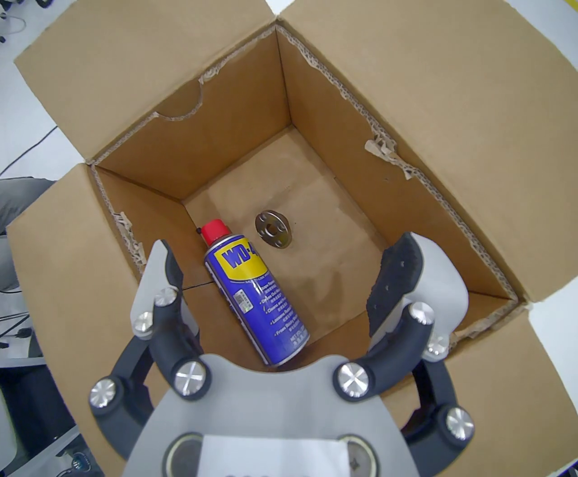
Straight-line distance, pixel 379,160 to the small round metal disc located at 272,228 in cm? Reply in plain English.

~16cm

Where along the depth axis is the open cardboard box located at 406,90, counting from the camera in cm? Reply in plain English.

It's roughly 15cm from the lens.

Distance of the small round metal disc located at 272,228 from the lens in cm? Reply in plain English.

It's 30cm away.

What's the z-distance of pixel 51,322 from the camera in cm? Reply in plain English.

Roughly 18cm.

Is the camera more than 12cm away from pixel 161,281? (yes/no)

No

What's the depth to pixel 175,35 in cm? Reply in plain English.

I'd estimate 18cm.

